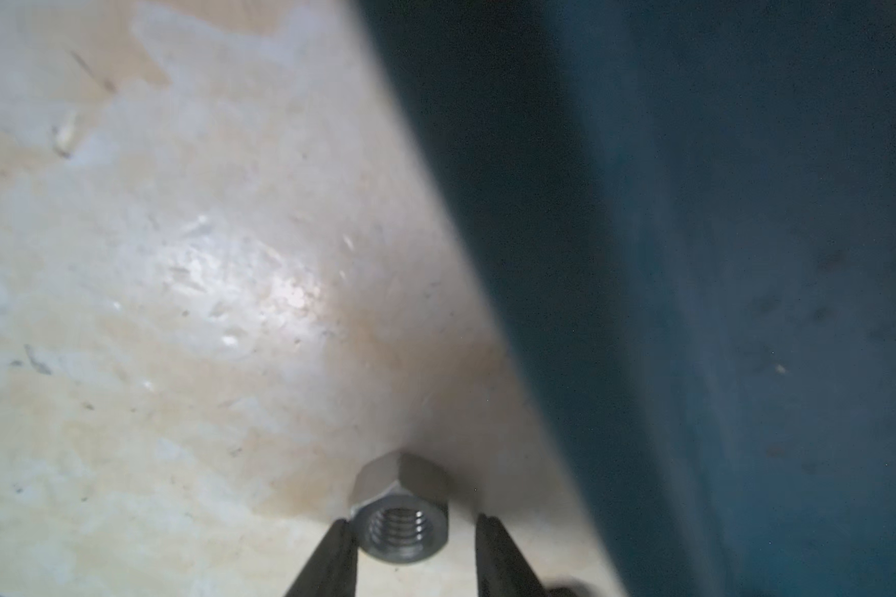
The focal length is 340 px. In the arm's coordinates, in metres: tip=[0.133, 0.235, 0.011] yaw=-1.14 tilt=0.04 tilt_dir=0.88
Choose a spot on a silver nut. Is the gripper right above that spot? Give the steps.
Silver nut: at (399, 500)
Where the gripper would land: (420, 521)
Error right in the image ≈ -0.004 m
Error up in the image ≈ 0.017 m
Image right, in the arm's axes = (cos(yaw), sin(yaw)) = (cos(-1.14), sin(-1.14)) = (0.418, -0.909)
Image up, in the arm's axes = (-sin(yaw), cos(yaw)) = (0.909, 0.418)
Move = error right * image right + error up * image up = -0.004 * (0.418, -0.909) + 0.017 * (0.909, 0.418) = (0.014, 0.011) m
Target = tip + move = (0.133, 0.235) + (0.014, 0.011) = (0.147, 0.246) m
Length of the move = sqrt(0.014^2 + 0.011^2) = 0.018 m
Lined up (within 0.02 m)? 0.018 < 0.02, so yes
